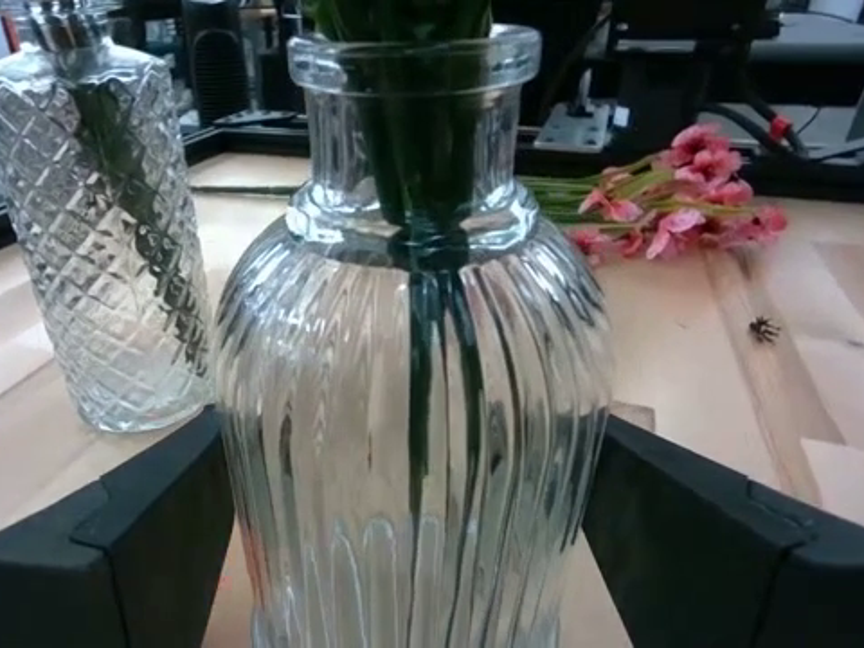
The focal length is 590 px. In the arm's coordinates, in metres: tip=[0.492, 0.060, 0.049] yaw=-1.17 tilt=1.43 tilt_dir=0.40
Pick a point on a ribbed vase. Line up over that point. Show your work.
Ribbed vase: at (413, 414)
Spot straight below the gripper: (396, 624)
Error right in the image ~ -0.002 m
Error up in the image ~ -0.027 m (measured in the arm's xy plane; from this camera angle, the point appears above the landing spot)
Image right, in the arm's axes = (cos(yaw), sin(yaw)) = (cos(-1.17), sin(-1.17)) = (0.390, -0.921)
Image up, in the arm's axes = (-sin(yaw), cos(yaw)) = (0.921, 0.390)
Move = error right * image right + error up * image up = -0.002 * (0.390, -0.921) + (-0.027) * (0.921, 0.390) = (-0.026, -0.009) m
New position = tip + move = (0.492, 0.060) + (-0.026, -0.009) = (0.466, 0.051) m
Length of the move = sqrt((-0.026)**2 + (-0.009)**2) = 0.028 m
Lined up to begin with (within 0.02 m)? 0.028 >= 0.02, so no
